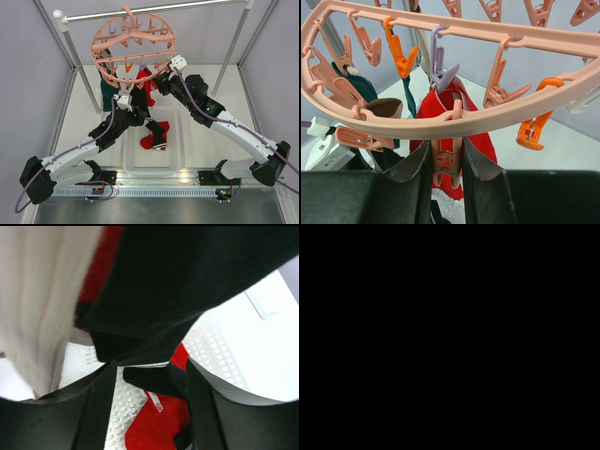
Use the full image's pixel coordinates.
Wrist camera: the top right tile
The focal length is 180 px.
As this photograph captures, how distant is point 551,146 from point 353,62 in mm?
729

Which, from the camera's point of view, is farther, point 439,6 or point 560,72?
point 439,6

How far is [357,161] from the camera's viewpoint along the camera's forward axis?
0.848 feet

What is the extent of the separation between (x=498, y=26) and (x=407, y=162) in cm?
10.5

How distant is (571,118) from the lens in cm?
57.9

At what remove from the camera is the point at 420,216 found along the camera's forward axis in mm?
76

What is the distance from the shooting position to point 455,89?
0.649 feet

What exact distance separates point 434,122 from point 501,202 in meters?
0.061

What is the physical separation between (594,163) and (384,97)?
2.411ft

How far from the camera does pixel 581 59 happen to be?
467 mm

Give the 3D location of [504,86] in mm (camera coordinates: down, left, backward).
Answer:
(-99, -205, -683)

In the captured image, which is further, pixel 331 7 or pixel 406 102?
pixel 406 102

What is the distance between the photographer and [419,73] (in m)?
0.819

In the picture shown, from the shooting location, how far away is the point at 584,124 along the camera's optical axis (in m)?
0.565

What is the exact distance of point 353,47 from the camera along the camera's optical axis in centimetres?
64.4

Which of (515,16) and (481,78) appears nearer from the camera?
(515,16)

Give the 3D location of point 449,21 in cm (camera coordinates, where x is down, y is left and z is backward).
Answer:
(-7.1, 0.0, -14.3)

